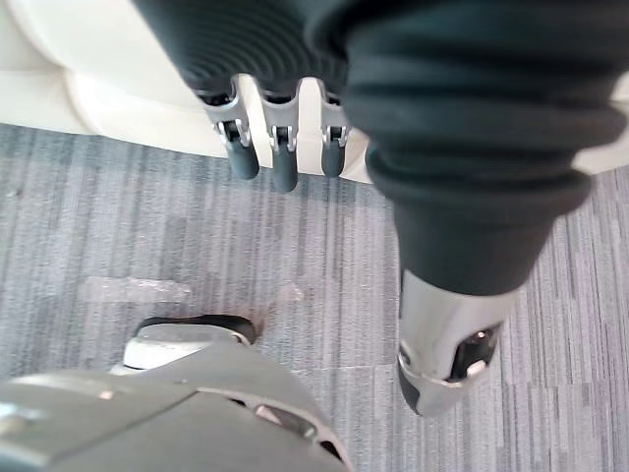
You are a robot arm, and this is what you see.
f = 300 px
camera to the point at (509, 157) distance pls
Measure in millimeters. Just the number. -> 49
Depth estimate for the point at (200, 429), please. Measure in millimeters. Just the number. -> 106
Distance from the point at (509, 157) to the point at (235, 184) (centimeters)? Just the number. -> 60.1
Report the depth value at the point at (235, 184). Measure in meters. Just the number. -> 0.603
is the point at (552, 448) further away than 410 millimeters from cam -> Yes
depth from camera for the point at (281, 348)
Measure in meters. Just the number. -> 0.594
